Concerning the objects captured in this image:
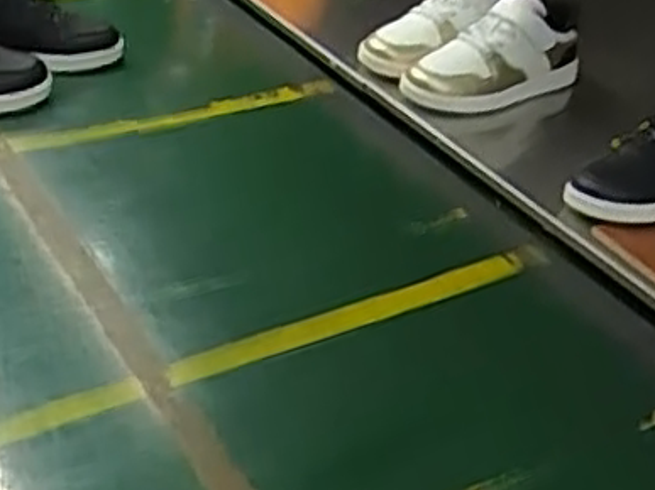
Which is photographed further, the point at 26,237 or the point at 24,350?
the point at 26,237

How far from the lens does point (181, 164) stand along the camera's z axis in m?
0.938

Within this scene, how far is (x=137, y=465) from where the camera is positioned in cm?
65.4

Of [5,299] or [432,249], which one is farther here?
[432,249]

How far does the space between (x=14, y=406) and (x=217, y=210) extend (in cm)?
25.7

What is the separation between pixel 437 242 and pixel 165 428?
1.096 feet

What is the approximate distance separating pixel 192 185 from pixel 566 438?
1.309 feet

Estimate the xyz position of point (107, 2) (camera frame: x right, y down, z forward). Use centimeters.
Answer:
(-30.0, -33.1, 138.3)

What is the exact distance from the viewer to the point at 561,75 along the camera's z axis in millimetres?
1139

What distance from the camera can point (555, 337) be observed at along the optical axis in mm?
813

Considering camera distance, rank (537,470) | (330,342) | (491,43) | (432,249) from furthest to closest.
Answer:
(491,43) → (432,249) → (330,342) → (537,470)

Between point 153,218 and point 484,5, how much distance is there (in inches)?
18.72

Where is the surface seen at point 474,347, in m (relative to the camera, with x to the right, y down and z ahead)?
(0.114, 0.079, 0.790)

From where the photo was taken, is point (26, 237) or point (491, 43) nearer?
point (26, 237)

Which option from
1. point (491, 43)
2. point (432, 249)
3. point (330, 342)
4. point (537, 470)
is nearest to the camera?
point (537, 470)

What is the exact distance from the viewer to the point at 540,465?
27.19 inches

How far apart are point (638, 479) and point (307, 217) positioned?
34.7 centimetres

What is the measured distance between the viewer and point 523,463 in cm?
68.9

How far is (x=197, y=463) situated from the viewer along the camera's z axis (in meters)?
0.666

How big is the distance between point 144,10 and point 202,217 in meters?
0.568

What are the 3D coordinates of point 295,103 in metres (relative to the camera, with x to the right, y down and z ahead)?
(-0.035, -0.155, 1.118)

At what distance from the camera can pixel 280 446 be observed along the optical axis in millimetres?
684

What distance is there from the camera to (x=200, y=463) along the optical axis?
667 mm
